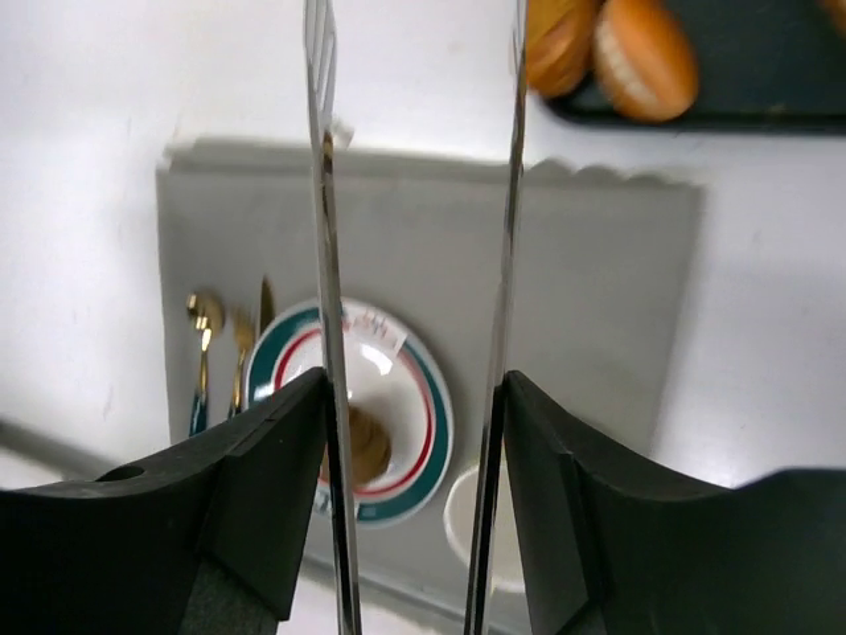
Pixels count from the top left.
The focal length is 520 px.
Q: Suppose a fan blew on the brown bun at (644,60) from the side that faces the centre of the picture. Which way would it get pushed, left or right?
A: right
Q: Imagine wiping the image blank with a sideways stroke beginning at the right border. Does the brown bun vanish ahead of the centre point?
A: yes
